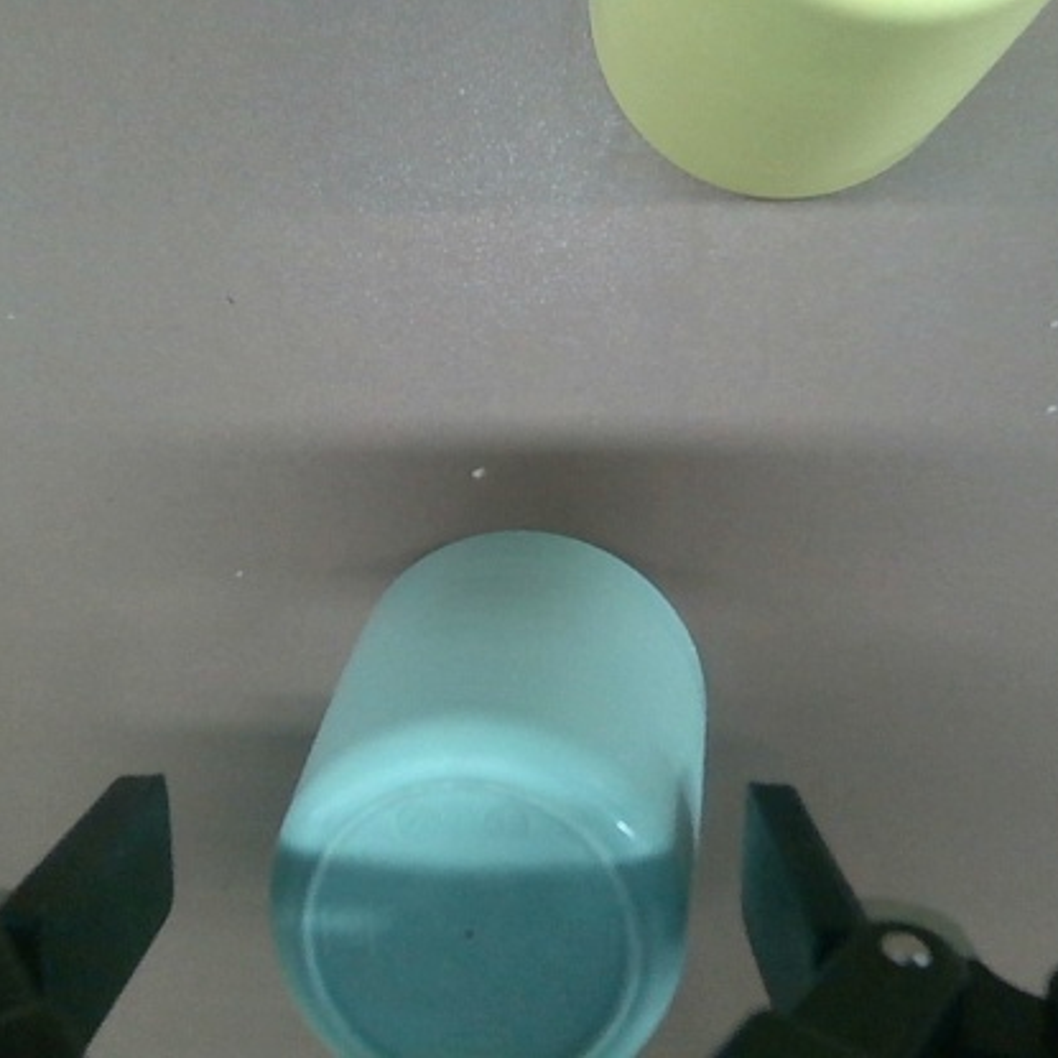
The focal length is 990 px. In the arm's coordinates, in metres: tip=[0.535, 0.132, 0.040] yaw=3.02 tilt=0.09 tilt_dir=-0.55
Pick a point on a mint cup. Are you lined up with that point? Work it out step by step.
Mint cup: at (490, 829)
Spot straight below the gripper: (466, 809)
Error right in the picture ≈ 0.009 m
Error up in the picture ≈ 0.016 m (measured in the arm's xy plane; from this camera angle, the point appears below the landing spot)
Picture right, in the arm's axes = (cos(yaw), sin(yaw)) = (cos(3.02), sin(3.02)) = (-0.993, 0.121)
Picture up, in the arm's axes = (-sin(yaw), cos(yaw)) = (-0.121, -0.993)
Move = error right · picture right + error up · picture up = 0.009 · (-0.993, 0.121) + 0.016 · (-0.121, -0.993) = (-0.011, -0.015) m
New position = tip + move = (0.535, 0.132) + (-0.011, -0.015) = (0.524, 0.117) m
Distance to move = √((-0.011)² + (-0.015)²) = 0.019 m
Lined up (within 0.02 m)? 0.019 < 0.02, so yes
